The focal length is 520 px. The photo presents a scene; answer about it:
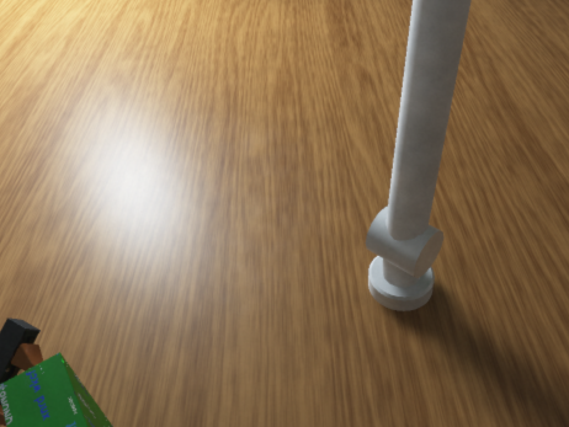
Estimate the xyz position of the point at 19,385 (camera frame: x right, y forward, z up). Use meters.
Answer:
(-0.267, 0.534, -0.173)

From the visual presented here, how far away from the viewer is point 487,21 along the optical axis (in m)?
1.490

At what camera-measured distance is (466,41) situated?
1.417 m

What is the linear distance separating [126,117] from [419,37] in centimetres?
91.9

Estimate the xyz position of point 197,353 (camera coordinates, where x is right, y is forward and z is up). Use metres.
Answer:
(-0.131, 0.800, -0.212)

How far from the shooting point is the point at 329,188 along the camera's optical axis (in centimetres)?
103.7

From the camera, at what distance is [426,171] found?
65.7 cm

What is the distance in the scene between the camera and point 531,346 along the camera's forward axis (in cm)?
75.7

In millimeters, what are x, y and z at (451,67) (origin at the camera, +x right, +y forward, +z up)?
(185, 566, 162)

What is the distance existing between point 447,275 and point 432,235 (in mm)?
161

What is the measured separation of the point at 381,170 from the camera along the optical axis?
1.062 metres

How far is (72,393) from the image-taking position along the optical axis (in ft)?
1.714

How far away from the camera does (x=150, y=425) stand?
728 mm

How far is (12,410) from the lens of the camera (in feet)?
1.691
